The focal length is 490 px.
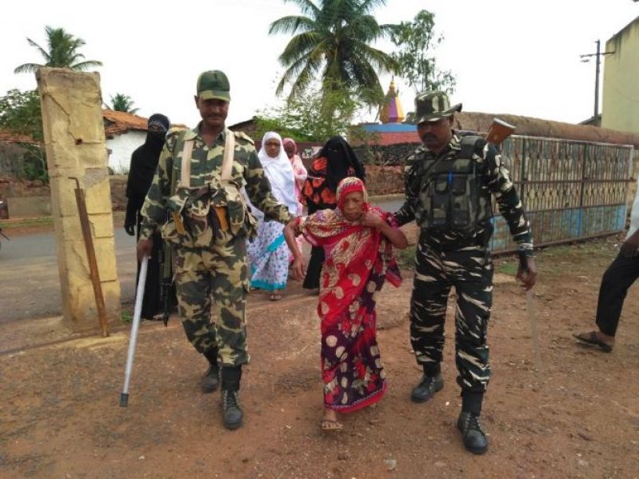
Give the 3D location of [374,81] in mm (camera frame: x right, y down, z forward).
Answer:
(2709, -7736, 24127)

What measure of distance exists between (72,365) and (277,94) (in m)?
21.8

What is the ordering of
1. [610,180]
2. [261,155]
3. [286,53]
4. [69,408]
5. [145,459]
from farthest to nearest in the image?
[286,53] > [610,180] > [261,155] > [69,408] > [145,459]

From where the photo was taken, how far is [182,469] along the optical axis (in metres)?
2.32

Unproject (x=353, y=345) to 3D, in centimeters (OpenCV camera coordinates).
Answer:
(19, 58, 271)

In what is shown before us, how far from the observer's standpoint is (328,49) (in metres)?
23.2

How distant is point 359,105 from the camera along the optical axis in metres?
20.9

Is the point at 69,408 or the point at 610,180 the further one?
the point at 610,180

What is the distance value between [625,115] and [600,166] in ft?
41.0

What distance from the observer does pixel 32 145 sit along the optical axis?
1657 cm

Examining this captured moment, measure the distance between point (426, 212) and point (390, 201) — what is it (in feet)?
50.0

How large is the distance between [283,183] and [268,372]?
2613 mm

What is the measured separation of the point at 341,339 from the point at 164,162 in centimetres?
142

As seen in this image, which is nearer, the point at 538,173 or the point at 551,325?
the point at 551,325

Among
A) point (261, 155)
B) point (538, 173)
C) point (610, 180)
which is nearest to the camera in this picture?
point (261, 155)

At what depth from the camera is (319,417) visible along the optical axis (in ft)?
9.14

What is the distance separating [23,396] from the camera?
3024mm

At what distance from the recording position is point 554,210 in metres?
7.77

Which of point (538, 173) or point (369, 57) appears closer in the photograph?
point (538, 173)

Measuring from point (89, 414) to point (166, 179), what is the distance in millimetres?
1424

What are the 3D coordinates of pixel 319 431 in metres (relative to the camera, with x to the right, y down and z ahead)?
(0.00, 1.03, 2.64)

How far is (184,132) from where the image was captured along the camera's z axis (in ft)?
9.14

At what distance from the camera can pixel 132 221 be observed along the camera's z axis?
4487 millimetres
